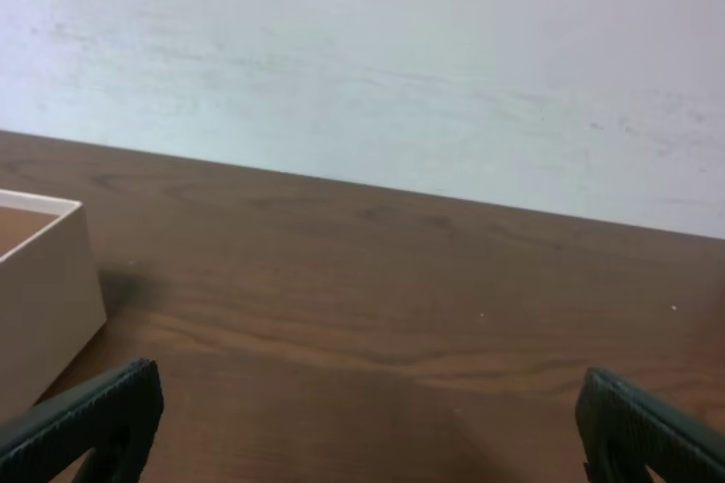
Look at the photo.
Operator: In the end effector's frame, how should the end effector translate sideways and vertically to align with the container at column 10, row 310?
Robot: Left by 18.7 cm, down by 5.8 cm
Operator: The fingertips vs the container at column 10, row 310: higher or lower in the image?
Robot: Lower
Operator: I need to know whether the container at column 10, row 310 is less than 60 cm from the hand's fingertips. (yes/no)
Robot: Yes
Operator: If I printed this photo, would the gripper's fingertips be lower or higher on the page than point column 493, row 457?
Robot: Higher
